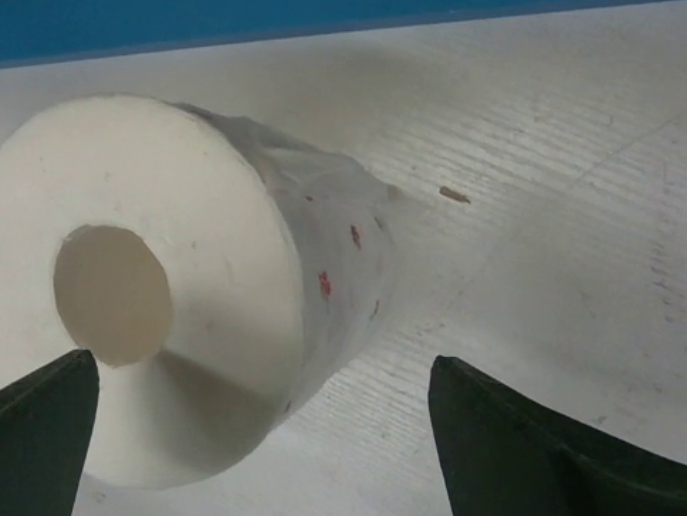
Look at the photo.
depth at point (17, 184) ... 16.7 centimeters.
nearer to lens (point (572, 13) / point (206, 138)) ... Point (206, 138).
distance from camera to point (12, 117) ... 30.3 centimeters.
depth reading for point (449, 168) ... 24.9 centimeters.
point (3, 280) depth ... 17.0 centimeters.
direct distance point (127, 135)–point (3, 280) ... 6.0 centimeters.
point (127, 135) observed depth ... 15.6 centimeters.
